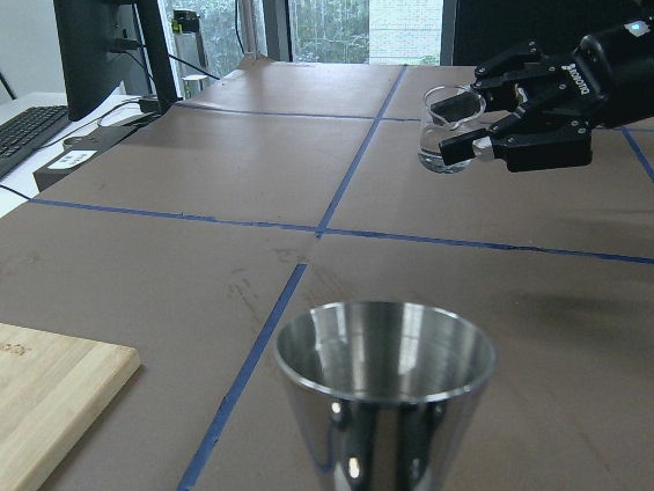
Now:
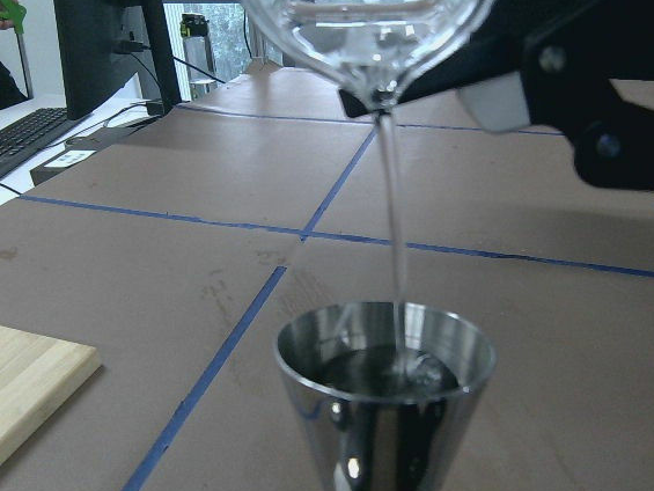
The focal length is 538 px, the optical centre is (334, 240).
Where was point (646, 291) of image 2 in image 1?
[649, 277]
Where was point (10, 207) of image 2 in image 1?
[23, 212]
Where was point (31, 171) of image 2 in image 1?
[34, 173]
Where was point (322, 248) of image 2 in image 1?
[338, 244]
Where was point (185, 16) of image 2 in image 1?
[176, 12]
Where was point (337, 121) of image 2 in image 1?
[336, 116]
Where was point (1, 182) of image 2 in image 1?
[2, 184]
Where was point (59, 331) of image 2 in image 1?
[93, 333]
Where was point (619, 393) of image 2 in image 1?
[633, 374]
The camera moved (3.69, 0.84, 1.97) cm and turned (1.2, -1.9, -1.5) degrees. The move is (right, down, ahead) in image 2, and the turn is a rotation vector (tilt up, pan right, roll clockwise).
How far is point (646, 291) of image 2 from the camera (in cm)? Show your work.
In image 1: (649, 277)
Lens distortion: small
Without the rotation = (649, 277) rotated by (-1.2, 1.9, 1.5) degrees = (673, 298)
Shift in x = 673 - 646 = 27 px
Pixels from centre = 673 - 334 = 339 px
Depth = (focal length * move right - pixels from centre * move ahead) / shift = (538 * 3.69 - 339 * 1.97) / 27 = (1985.22 - 667.83) / 27 = 1317.39 / 27 = 48.8 cm
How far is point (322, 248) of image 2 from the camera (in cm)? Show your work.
In image 1: (338, 244)
Lens distortion: small
Without the rotation = (338, 244) rotated by (-1.2, 1.9, 1.5) degrees = (356, 256)
Shift in x = 356 - 322 = 34 px
Pixels from centre = 356 - 334 = 22 px
Depth = (focal length * move right - pixels from centre * move ahead) / shift = (538 * 3.69 - 22 * 1.97) / 34 = (1985.22 - 43.34) / 34 = 1941.88 / 34 = 57.1 cm
